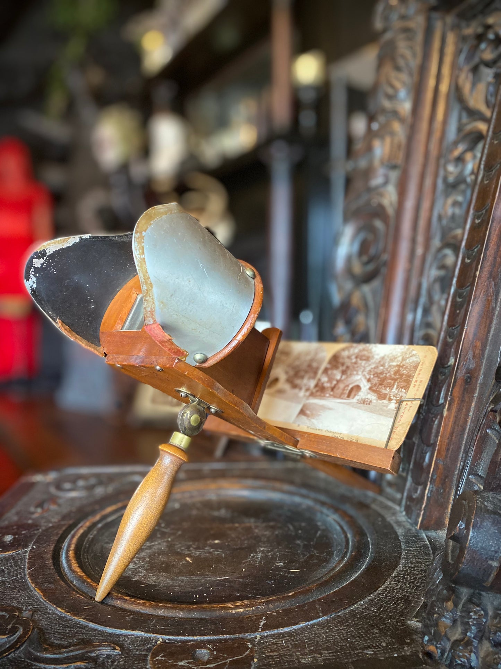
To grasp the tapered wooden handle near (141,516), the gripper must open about 2 cm.
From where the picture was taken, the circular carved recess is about 54 cm away.
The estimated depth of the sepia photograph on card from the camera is 57 cm.
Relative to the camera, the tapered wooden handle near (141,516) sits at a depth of 49 cm.
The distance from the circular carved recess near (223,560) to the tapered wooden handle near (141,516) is 8 cm.
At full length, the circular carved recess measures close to 26 cm.
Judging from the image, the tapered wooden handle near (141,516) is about 11 cm long.
